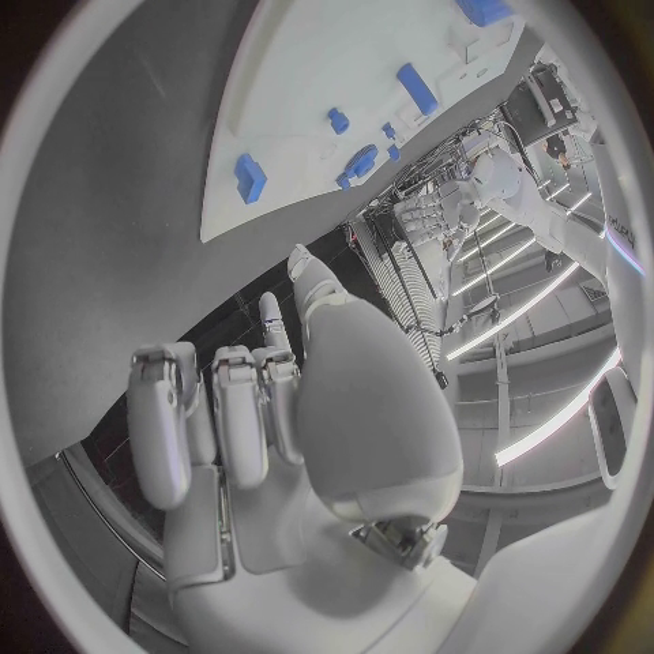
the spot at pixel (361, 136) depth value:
19cm
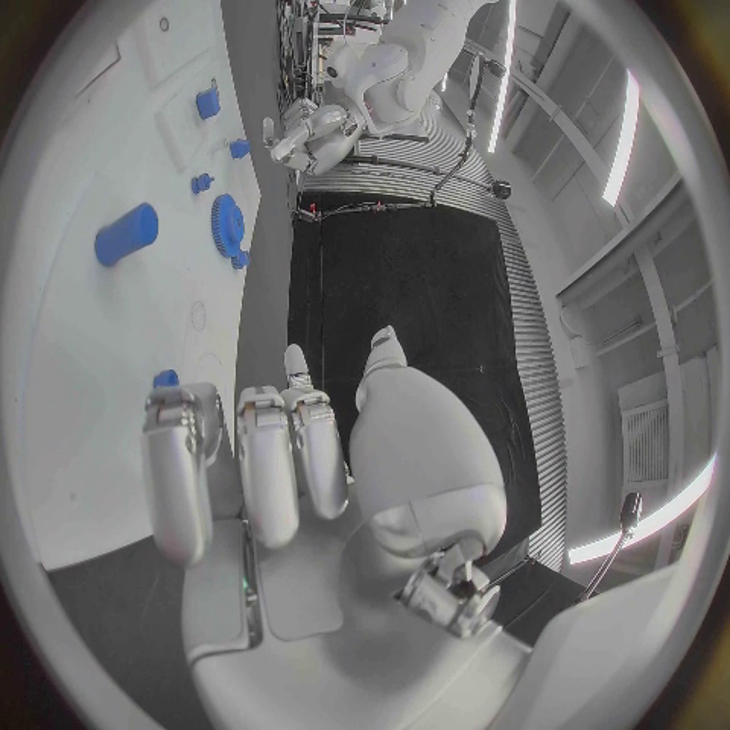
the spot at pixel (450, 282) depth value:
107cm
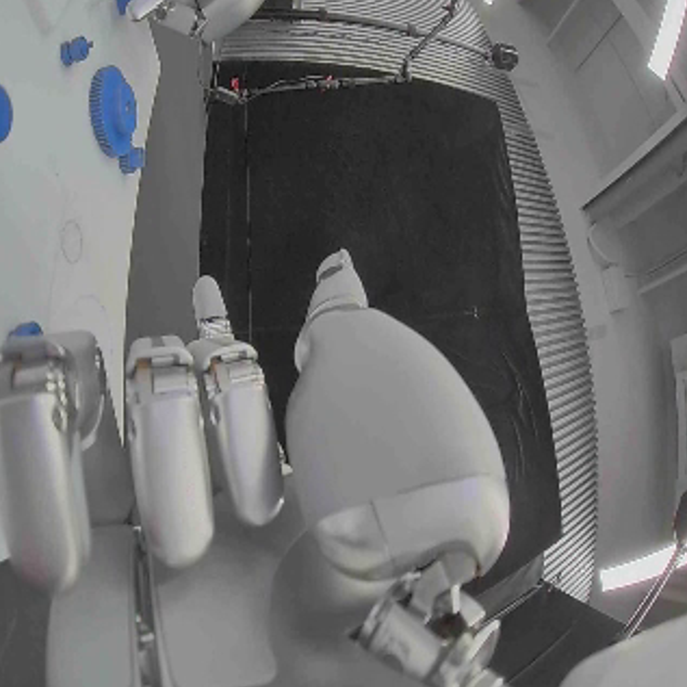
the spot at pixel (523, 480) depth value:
116cm
